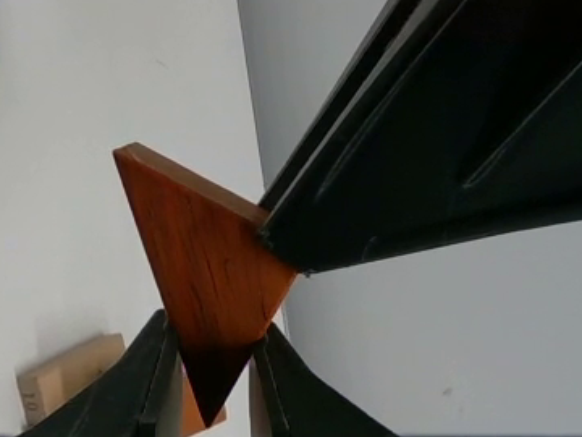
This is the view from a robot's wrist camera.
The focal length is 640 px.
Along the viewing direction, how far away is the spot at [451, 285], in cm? approximately 66.6 cm
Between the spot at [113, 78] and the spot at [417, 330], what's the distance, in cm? approximately 41.1 cm
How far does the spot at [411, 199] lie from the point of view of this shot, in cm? approximately 11.6 cm
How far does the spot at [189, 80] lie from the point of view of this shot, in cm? approximately 54.3 cm
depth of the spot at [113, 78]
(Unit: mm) approximately 430 mm
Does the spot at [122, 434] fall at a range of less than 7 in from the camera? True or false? true
